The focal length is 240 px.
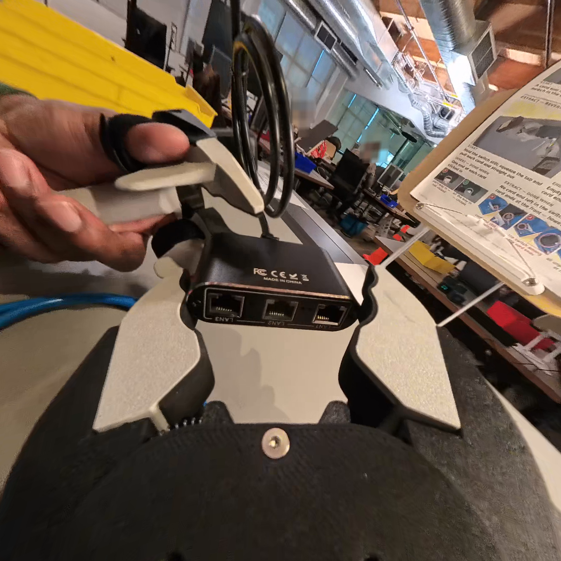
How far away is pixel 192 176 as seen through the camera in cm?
11.5

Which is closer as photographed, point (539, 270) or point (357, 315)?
point (357, 315)

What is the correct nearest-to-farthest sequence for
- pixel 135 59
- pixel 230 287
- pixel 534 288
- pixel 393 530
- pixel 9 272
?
pixel 393 530, pixel 230 287, pixel 9 272, pixel 534 288, pixel 135 59

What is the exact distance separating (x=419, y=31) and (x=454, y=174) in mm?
5901

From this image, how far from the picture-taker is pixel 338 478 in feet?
0.15

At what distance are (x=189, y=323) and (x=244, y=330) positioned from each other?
0.14 m

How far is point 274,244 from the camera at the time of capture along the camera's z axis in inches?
5.30

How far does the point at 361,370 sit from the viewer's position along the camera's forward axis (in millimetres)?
69

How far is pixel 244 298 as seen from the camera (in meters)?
0.10

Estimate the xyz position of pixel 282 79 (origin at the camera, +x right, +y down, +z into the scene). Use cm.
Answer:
(0.1, -8.6, 10.1)

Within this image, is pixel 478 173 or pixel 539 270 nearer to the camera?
pixel 539 270

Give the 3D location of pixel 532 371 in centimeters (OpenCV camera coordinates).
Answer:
(116.0, 42.1, 108.4)

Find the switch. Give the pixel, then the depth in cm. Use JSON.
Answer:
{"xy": [270, 291], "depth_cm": 9.9}

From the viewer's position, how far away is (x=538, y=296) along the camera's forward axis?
31.6cm

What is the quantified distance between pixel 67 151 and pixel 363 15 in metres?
6.39

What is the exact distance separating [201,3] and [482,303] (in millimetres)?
7563

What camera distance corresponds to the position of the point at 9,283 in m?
0.16

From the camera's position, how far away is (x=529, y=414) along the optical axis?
52.88 inches
